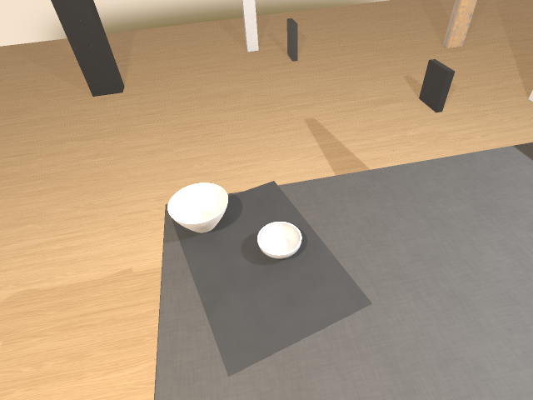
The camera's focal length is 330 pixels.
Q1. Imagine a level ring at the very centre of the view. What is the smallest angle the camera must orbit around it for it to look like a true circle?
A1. roughly 48°

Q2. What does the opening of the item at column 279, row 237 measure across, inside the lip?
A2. roughly 8 cm

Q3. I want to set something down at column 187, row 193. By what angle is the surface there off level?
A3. roughly 67°

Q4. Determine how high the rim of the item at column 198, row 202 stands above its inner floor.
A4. roughly 6 cm

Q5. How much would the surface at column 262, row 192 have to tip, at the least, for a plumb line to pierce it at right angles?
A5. roughly 0°

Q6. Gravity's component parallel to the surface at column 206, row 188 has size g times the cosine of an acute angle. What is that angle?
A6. roughly 22°

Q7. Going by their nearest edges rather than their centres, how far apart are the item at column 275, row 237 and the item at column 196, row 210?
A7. roughly 8 cm

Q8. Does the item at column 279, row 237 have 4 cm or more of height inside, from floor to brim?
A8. nope

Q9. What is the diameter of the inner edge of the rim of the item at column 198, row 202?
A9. roughly 12 cm

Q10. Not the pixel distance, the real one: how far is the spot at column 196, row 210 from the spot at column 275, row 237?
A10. roughly 20 cm

